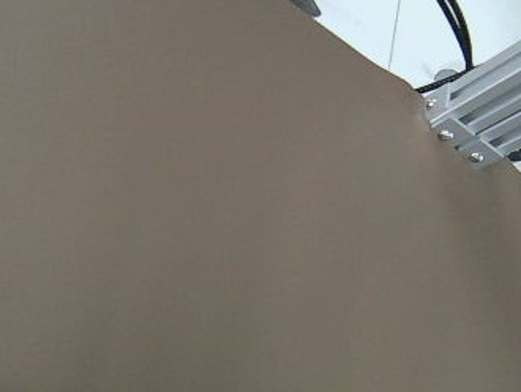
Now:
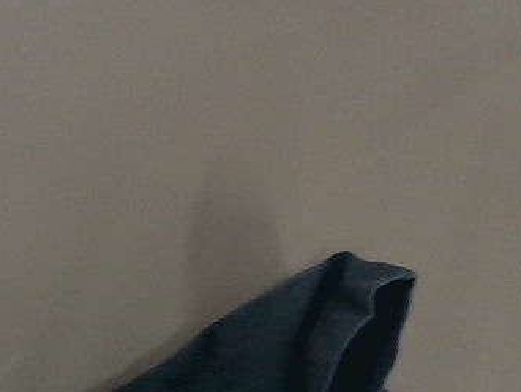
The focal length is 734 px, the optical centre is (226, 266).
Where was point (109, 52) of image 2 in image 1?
[79, 256]
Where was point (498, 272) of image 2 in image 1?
out of view
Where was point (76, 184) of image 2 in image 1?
out of view
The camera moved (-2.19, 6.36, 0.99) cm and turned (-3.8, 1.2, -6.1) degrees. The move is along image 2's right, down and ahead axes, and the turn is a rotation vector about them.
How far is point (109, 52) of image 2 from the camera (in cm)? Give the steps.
Match in image 1: (79, 256)
Lens distortion: small
Corrected for the turn = (79, 256) rotated by (3.8, -1.2, 6.1) degrees = (67, 191)
Disparity in y = 191 - 52 = 139 px
Pixels from centre = 191 - 266 = -75 px
Depth = (focal length · move down - pixels from centre · move ahead) / disparity = (734 · 6.36 - (-75) · 0.99) / 139 = (4668.24 - (-74.25)) / 139 = 4742.49 / 139 = 34.1 cm
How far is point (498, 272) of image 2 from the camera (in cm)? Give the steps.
Match in image 1: out of view, so can't triangulate
Depth ≈ 47.8 cm
